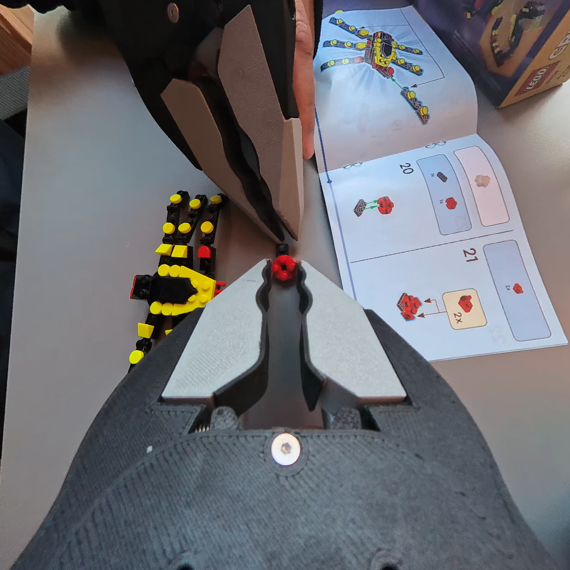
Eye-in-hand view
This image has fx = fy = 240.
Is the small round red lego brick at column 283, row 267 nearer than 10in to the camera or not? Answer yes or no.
Yes.
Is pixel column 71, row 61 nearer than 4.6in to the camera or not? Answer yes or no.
No.
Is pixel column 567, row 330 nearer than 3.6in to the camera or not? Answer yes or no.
No.
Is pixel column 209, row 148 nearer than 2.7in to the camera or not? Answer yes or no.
No.
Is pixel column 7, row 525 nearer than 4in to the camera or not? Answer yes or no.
No.
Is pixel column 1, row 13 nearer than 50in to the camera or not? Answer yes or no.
Yes.
